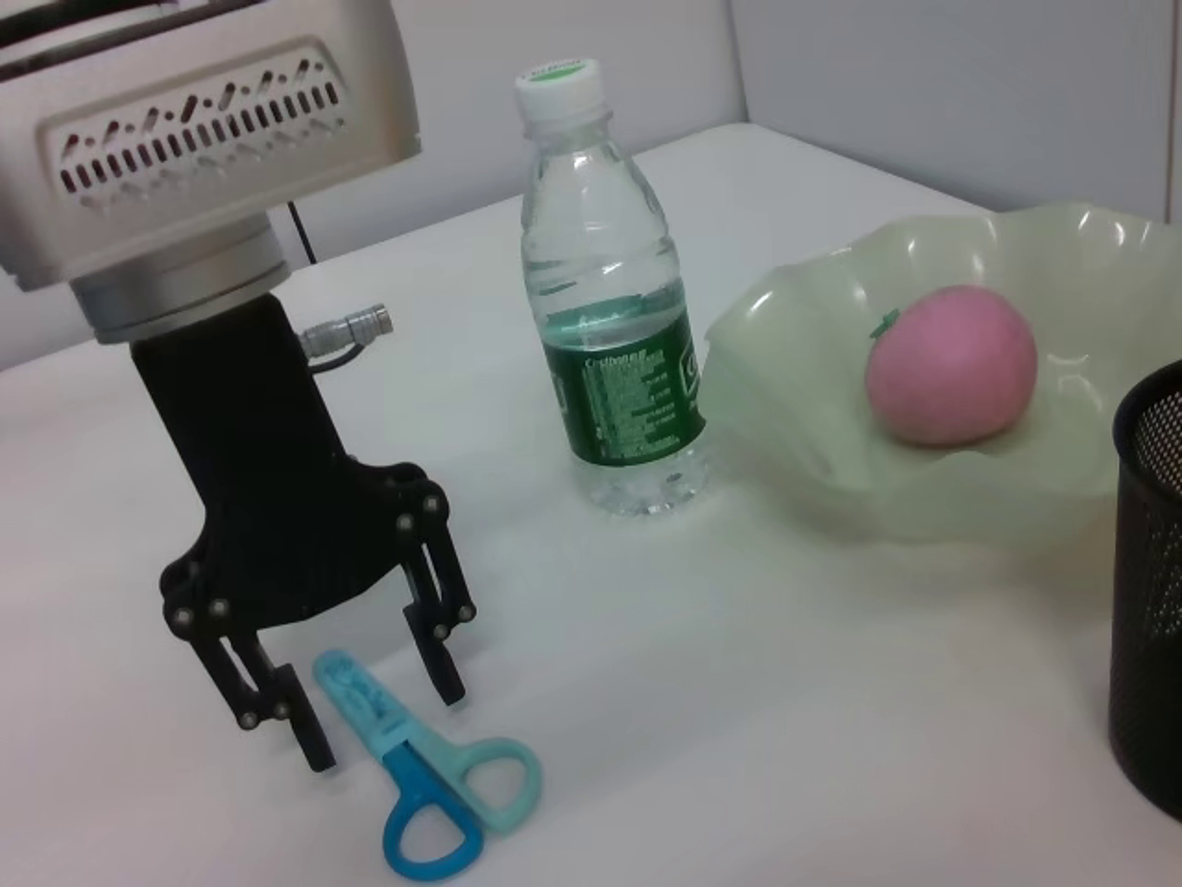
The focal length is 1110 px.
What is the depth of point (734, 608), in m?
0.404
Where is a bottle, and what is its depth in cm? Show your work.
Location: (601, 267)
Endpoints: (550, 65), (661, 510)
Span in the image = sqrt((661 - 550)^2 + (510 - 65)^2) = 459 px
Physical span ≈ 17.7 cm
Depth = focal length * physical span / span in the image = 1110 * 17.7 / 459 = 42.8 cm
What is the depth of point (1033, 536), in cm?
40.2
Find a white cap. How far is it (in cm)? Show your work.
Location: (560, 93)
Endpoints: (518, 104), (601, 86)
Span in the image = sqrt((601 - 518)^2 + (104 - 86)^2) = 85 px
Physical span ≈ 2.9 cm
Depth = focal length * physical span / span in the image = 1110 * 2.9 / 85 = 37.9 cm
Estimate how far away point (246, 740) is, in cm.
40.1
